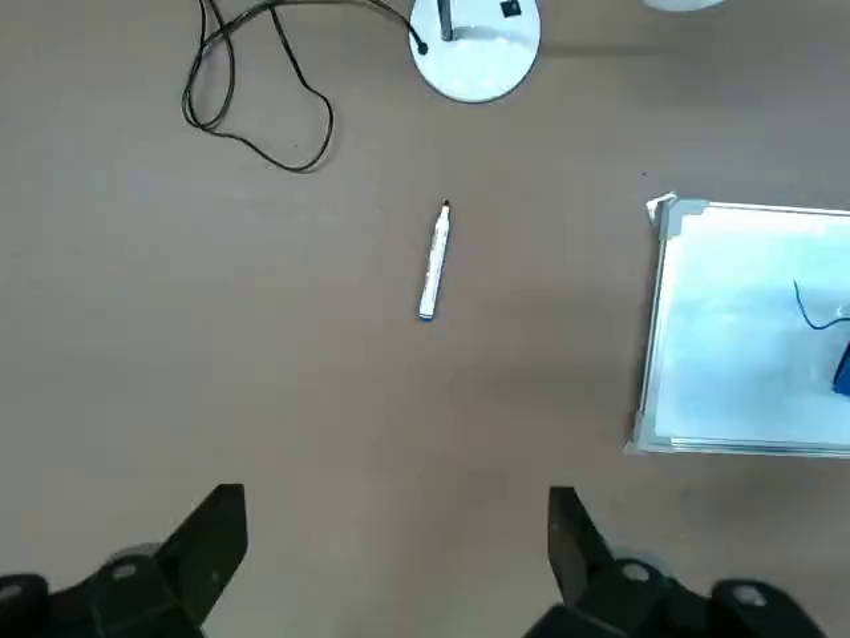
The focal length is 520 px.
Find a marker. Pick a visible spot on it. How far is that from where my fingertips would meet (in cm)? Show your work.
Where the fingertips would meet: pixel (400, 493), depth: about 15.6 cm
Marker: pixel (441, 229), depth: about 57.4 cm
Ahead = object depth - fingertip depth = 57.4 - 15.6 = 41.8 cm
Right of the fingertips: about 2.4 cm
Down from the fingertips: about -15.9 cm
Distance = sqrt(ahead^2 + right^2 + down^2) = sqrt(41.8^2 + 2.4^2 + (-15.9)^2) = 44.8 cm
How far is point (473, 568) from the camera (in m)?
0.65
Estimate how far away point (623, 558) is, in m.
0.10
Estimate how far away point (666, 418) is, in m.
0.61
